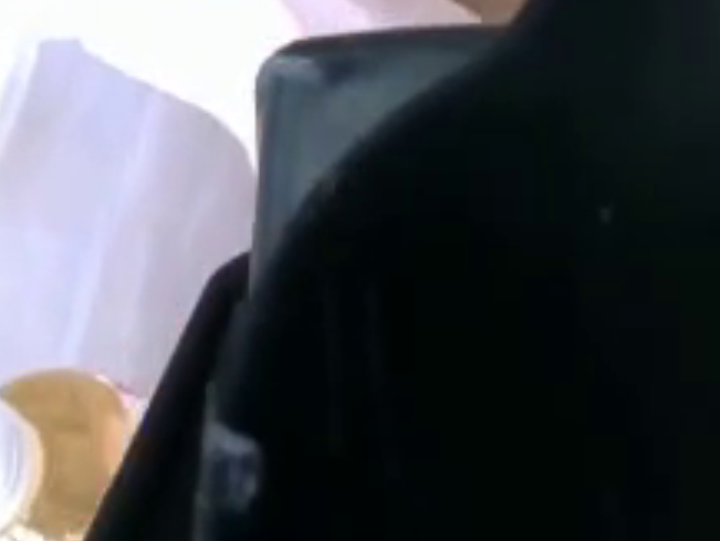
Tell me the distance from the viewpoint to the bag at x=64, y=114. Answer in centimeters. Just the number. Answer: 41.1
How far is the spot at x=1, y=8 from me, looking through this camera, in centimeters? Just the number. Answer: 37.4
Estimate the camera's range to the spot at x=101, y=31. Answer in centimeters. Just the number. Answer: 35.7
What depth would a depth sensor at the camera report for the spot at x=94, y=164, in centimeters? Just the number. Answer: 43.4
Tell me the distance from the viewpoint to the spot at x=77, y=24. Answer in centimeters. Just the number. Answer: 36.2
the depth at the spot at x=94, y=81, in centimeters? Just the number. Answer: 39.7
What is the distance between the camera and the spot at x=141, y=111, in centimeters? Just the number. Answer: 41.8
